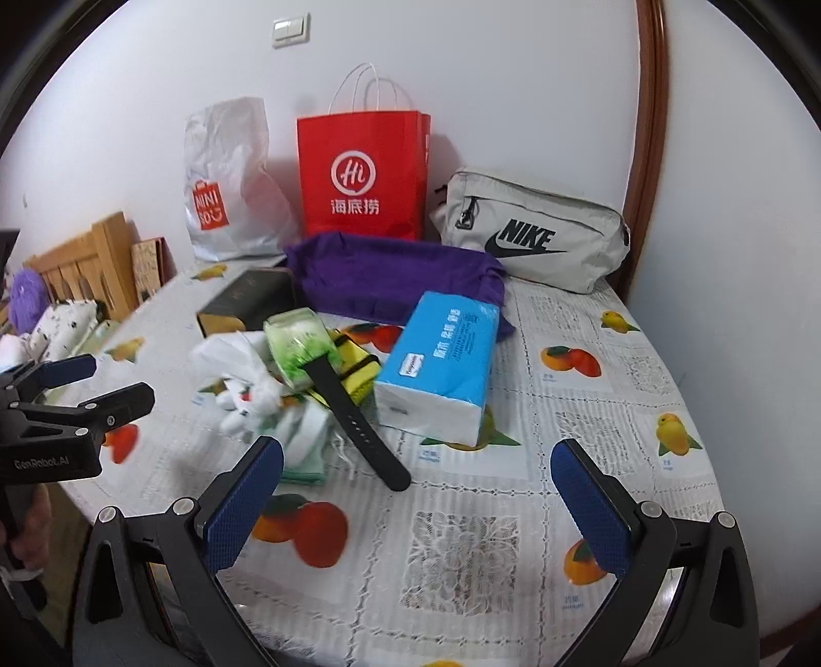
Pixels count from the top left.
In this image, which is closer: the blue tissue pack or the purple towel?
the blue tissue pack
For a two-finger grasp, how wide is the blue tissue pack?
8 centimetres
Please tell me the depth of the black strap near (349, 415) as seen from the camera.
26 centimetres
